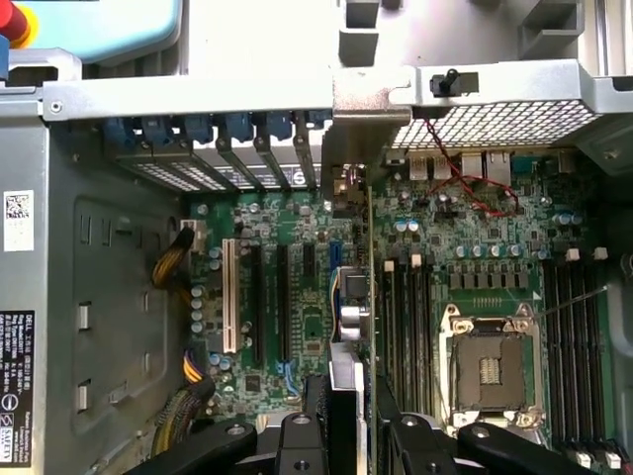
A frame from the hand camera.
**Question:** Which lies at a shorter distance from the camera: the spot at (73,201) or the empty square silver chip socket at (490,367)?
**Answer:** Should be the spot at (73,201).

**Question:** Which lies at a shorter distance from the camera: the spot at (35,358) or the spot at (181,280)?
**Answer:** Should be the spot at (35,358).

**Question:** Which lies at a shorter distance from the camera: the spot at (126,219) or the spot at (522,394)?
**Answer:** Should be the spot at (126,219).

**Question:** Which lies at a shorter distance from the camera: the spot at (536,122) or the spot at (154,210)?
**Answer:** Should be the spot at (536,122).

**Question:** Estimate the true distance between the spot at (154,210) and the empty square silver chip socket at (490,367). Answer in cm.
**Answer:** My estimate is 27.3 centimetres.

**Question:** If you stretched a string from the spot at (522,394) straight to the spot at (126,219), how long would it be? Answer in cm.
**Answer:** Around 30.6 centimetres.

